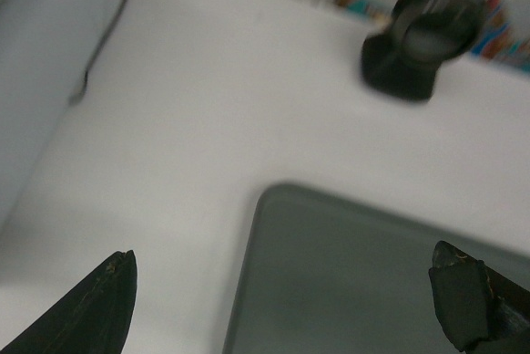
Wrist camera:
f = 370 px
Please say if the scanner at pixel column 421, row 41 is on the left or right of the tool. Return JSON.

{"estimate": "right"}

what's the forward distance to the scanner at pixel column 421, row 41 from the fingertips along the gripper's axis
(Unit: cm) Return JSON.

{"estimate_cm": 32.4}

